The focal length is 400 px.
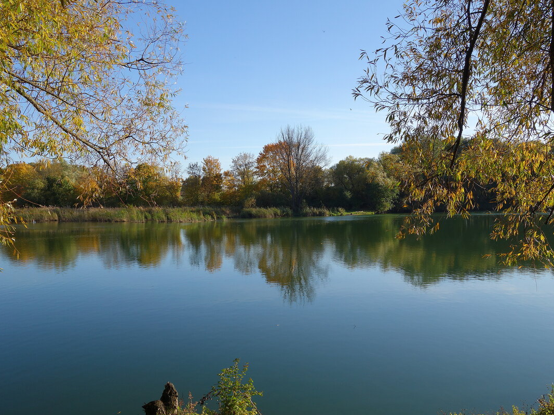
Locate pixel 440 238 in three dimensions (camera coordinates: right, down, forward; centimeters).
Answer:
(703, 136, 1705)

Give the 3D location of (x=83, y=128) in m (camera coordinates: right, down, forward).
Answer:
(-2.50, -1.02, 5.19)

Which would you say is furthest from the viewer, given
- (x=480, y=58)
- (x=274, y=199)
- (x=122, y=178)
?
(x=274, y=199)

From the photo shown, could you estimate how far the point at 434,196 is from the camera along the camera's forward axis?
13.2 feet

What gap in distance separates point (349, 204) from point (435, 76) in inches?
1433

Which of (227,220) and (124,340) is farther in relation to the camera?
(227,220)

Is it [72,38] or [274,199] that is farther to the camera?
[274,199]

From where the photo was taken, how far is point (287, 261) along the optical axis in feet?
40.6

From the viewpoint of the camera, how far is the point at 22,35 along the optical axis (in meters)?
3.88

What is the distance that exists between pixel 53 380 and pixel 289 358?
2.70m

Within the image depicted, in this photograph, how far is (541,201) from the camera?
4017 millimetres

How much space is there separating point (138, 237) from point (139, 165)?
1440 centimetres

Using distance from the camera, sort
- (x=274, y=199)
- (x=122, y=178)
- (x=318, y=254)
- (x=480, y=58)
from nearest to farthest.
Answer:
(x=480, y=58) < (x=122, y=178) < (x=318, y=254) < (x=274, y=199)

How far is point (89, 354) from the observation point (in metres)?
5.25

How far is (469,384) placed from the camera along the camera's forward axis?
414cm

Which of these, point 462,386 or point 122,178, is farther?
point 122,178

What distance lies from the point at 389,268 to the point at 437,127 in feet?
22.8

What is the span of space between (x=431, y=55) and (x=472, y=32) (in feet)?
2.36

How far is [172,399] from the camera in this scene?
338cm

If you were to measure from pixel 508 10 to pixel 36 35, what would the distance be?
15.0 feet

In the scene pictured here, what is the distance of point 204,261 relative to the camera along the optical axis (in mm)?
12583

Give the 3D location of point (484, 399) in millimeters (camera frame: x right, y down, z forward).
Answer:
(2017, 1872, 3840)

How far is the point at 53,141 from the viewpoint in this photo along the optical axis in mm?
5115
